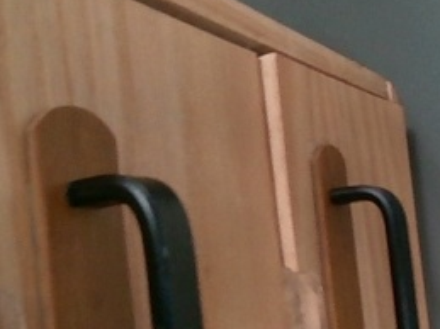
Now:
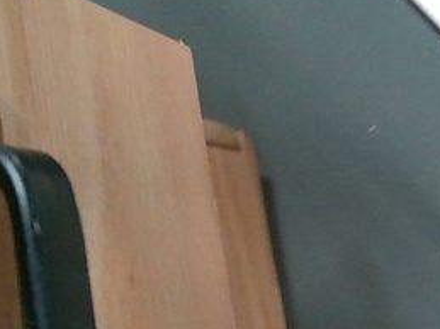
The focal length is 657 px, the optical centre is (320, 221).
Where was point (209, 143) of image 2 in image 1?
[364, 91]
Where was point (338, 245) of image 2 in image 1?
out of view
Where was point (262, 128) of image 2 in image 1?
[409, 78]
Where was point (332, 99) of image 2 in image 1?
out of view
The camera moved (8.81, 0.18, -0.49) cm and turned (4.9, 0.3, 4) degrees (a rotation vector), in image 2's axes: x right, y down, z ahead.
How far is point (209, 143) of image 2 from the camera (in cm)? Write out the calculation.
Match in image 1: (364, 91)
Lens distortion: small
With the camera's turn undone = (364, 91) rotated by (-4.9, -0.3, -4) degrees = (353, 146)
Disparity in x = 353 − 209 = 144 px
Pixels from centre = 353 − 320 = 33 px
Depth = (focal length × move right − pixels from centre × move ahead) ÷ disparity = (657 × 8.81 − 33 × (-0.49)) ÷ 144 = (5788.17 − (-16.17)) ÷ 144 = 5804.34 ÷ 144 = 40.3 cm
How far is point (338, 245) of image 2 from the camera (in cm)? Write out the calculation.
Match in image 1: out of view, so can't triangulate
Estimated depth ≈ 40.6 cm
